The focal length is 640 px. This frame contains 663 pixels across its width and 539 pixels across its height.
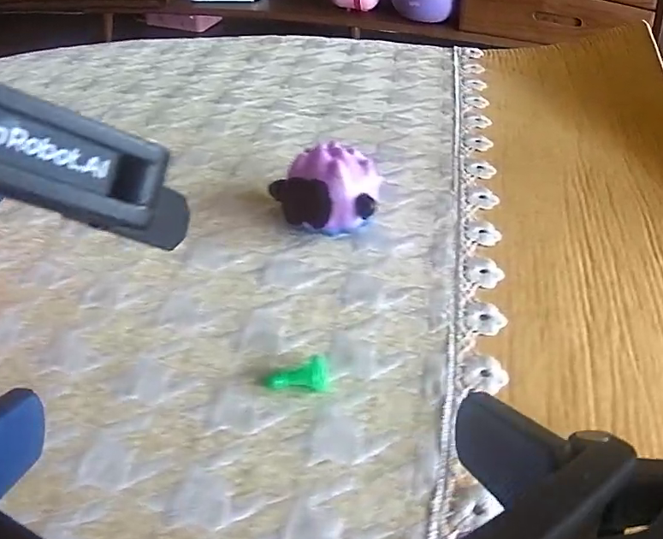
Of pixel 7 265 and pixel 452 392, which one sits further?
pixel 7 265

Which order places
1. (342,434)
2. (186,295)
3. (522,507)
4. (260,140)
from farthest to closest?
1. (260,140)
2. (186,295)
3. (342,434)
4. (522,507)

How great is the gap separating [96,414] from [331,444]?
101 mm

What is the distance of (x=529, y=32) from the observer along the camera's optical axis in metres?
1.48

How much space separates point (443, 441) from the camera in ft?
0.82

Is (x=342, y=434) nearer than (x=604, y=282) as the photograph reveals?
Yes

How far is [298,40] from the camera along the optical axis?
0.59 metres

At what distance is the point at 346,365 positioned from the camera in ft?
0.93

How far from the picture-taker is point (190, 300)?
31.4cm

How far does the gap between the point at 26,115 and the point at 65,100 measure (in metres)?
0.44

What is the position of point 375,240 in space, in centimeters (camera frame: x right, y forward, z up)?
(2.4, 35.3, 1.6)

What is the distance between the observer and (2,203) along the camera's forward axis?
378mm

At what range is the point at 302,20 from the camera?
5.405 ft

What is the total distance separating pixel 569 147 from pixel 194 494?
355 millimetres

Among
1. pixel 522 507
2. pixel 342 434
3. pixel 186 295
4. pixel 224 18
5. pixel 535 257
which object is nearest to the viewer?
pixel 522 507

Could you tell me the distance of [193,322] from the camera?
30.2cm

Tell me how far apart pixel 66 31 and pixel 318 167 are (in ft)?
6.54

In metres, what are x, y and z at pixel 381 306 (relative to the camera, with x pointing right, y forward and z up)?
(0.025, 0.313, -0.018)

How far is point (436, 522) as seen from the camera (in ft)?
0.73

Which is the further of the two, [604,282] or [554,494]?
[604,282]

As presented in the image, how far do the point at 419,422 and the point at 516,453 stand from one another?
0.16m

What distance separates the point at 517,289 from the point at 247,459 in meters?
0.17

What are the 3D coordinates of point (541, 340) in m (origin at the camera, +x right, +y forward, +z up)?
(0.102, 0.296, -0.034)
